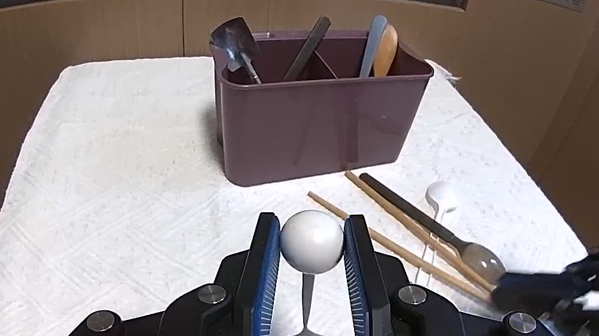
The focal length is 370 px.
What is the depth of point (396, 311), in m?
0.076
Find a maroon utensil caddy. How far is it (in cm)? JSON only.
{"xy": [332, 119], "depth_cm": 30.3}
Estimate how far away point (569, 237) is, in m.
0.306
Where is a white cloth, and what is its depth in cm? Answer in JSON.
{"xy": [123, 211], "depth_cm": 27.3}
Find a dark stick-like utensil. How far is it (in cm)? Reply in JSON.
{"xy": [323, 23], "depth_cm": 33.4}
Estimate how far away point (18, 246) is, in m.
0.219
